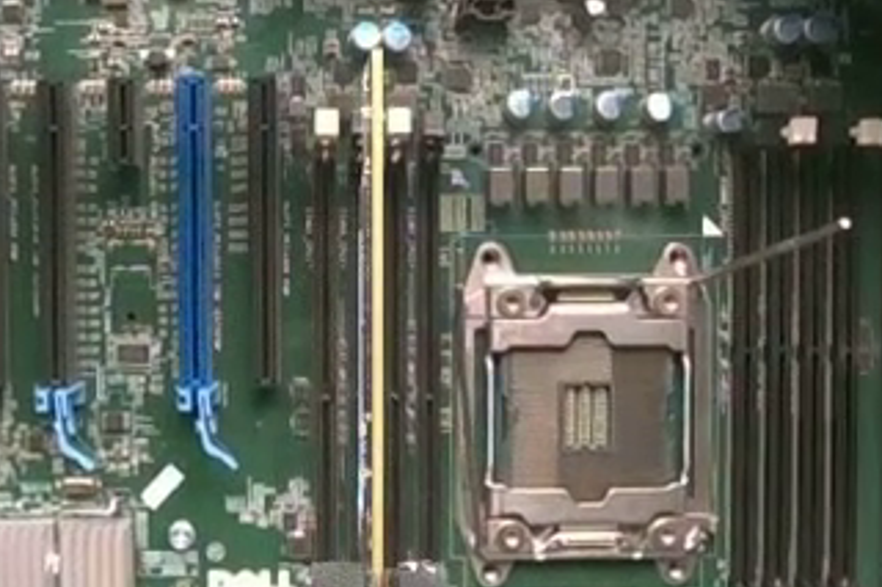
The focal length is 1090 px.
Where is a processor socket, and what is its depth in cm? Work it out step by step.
Location: (585, 367)
Opposite edges: (587, 276), (587, 558)
Apparent size = 558 - 276 = 282 px
Physical size ≈ 8.3 cm
Distance from the camera = focal length · physical size / apparent size = 1090 · 8.3 / 282 = 32.1 cm
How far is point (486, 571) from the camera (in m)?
0.326
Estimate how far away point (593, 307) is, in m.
0.320
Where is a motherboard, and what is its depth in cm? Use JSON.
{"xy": [596, 147], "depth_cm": 32.3}
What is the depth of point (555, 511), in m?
0.320
